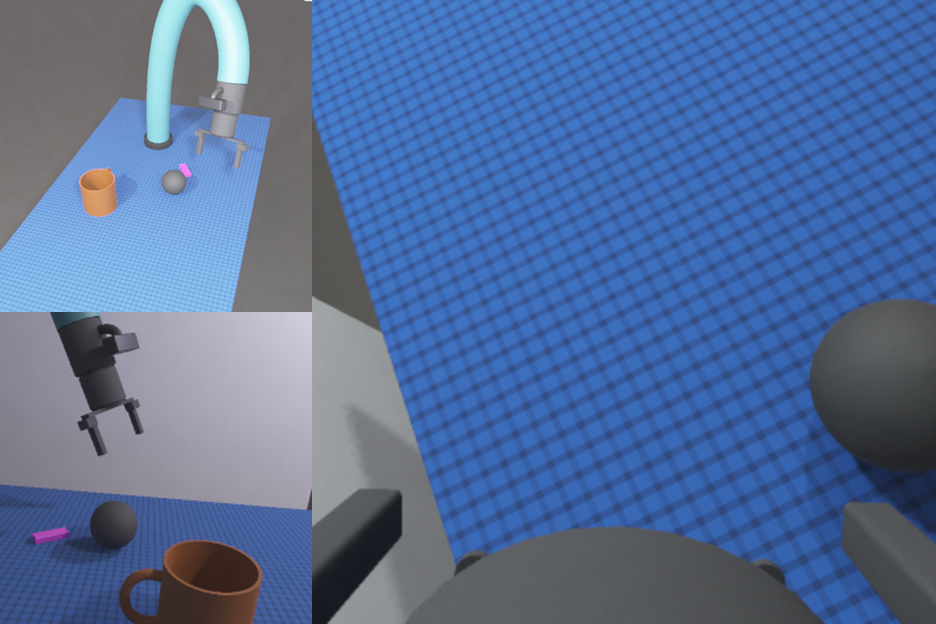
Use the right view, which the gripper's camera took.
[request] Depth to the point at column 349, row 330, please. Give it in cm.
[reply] 93.7 cm
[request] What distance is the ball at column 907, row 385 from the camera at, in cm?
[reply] 18.8 cm
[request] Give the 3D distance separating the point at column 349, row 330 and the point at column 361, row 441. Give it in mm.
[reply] 224 mm
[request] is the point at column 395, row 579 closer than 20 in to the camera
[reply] No
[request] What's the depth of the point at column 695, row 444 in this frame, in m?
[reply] 0.254 m
